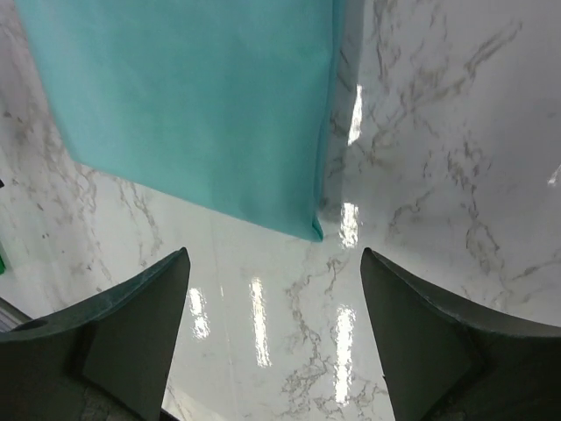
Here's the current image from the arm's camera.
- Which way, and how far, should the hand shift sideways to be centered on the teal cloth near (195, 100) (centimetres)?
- 3.6 centimetres left
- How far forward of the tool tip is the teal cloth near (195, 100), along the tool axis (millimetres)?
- 61 millimetres
